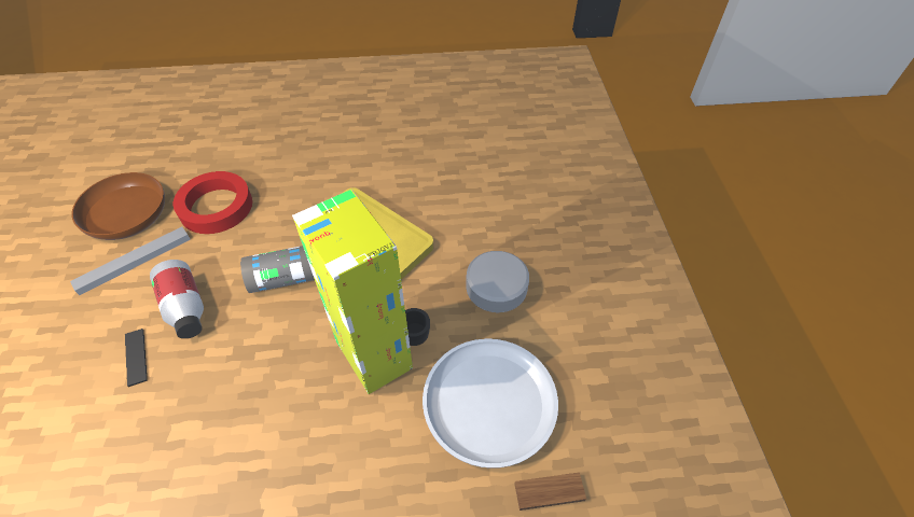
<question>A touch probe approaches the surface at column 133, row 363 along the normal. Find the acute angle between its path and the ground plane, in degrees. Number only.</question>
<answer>90</answer>
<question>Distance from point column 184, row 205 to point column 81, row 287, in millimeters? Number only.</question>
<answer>176</answer>
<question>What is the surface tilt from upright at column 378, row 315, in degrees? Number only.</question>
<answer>0</answer>
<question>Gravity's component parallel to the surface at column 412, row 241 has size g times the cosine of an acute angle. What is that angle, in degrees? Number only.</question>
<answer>90</answer>
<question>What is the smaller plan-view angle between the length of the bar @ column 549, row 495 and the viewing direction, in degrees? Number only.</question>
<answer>82</answer>
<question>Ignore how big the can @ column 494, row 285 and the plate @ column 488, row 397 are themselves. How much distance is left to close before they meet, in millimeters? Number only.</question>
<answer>48</answer>
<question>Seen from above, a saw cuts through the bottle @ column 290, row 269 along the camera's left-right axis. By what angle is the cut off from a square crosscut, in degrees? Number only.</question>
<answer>75</answer>
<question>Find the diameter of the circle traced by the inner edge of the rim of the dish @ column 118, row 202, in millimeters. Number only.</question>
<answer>126</answer>
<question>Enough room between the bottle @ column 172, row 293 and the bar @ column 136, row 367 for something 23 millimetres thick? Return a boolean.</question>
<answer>true</answer>
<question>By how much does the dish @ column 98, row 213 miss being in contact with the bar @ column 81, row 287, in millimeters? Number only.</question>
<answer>31</answer>
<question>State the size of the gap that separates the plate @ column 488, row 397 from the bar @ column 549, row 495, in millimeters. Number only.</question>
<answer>16</answer>
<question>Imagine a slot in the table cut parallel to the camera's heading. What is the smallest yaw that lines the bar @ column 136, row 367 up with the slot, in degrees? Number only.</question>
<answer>23</answer>
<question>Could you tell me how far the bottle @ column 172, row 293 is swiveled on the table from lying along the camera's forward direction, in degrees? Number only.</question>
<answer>31</answer>
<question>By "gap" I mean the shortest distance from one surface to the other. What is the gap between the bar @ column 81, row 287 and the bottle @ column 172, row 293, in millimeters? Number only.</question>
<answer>61</answer>
